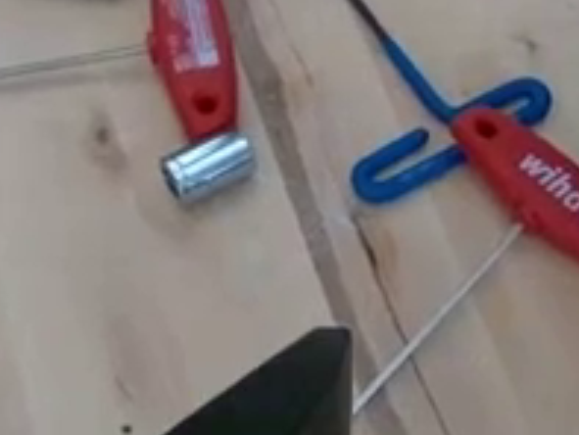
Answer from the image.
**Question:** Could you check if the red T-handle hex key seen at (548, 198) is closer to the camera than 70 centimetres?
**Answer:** Yes

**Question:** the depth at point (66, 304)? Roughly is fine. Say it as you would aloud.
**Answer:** Twenty-nine centimetres

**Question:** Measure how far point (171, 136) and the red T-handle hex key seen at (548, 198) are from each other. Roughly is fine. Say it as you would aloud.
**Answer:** Twelve centimetres

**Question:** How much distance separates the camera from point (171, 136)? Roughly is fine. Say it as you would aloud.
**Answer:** Thirty-two centimetres

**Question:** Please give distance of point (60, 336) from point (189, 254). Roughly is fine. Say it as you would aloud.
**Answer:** Four centimetres

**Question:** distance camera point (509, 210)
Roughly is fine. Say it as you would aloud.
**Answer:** Thirty centimetres

